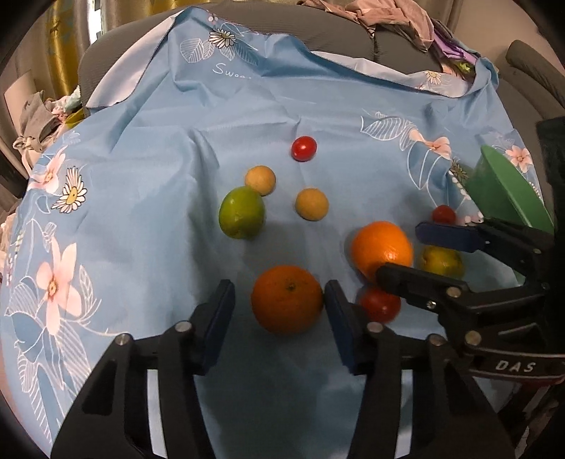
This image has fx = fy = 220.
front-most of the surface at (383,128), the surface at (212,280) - The surface at (212,280).
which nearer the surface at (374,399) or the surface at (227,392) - The surface at (374,399).
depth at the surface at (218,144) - 199 mm.
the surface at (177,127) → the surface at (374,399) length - 241 mm.
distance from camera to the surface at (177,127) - 179 mm.
